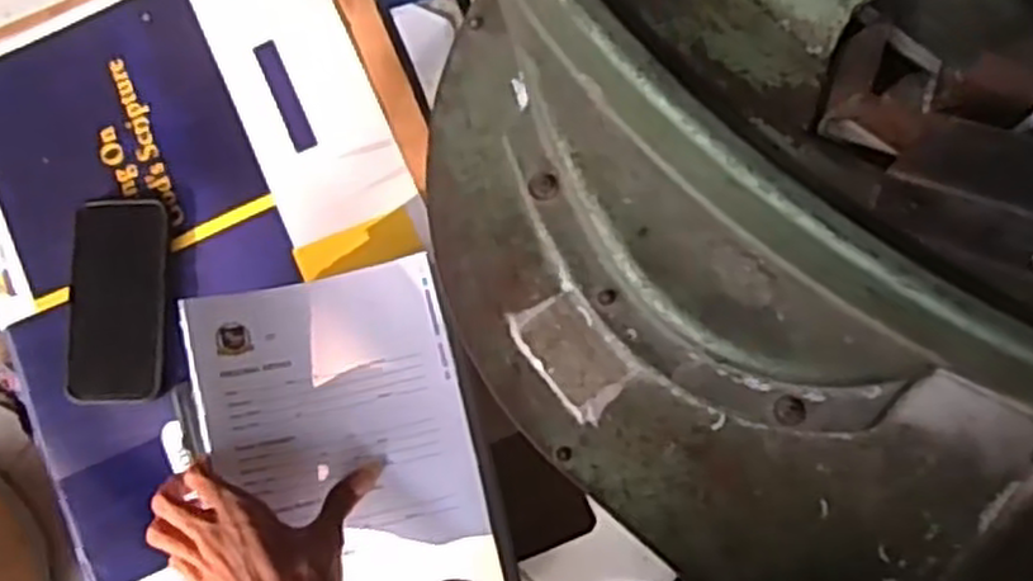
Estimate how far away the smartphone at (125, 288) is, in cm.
79.6
